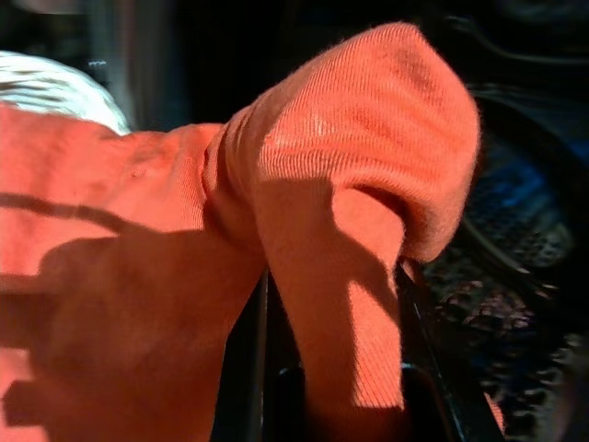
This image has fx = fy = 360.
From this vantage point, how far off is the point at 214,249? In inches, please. 4.8
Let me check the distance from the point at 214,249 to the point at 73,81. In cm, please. 13.2
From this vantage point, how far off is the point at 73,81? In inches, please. 7.2
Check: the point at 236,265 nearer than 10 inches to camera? yes
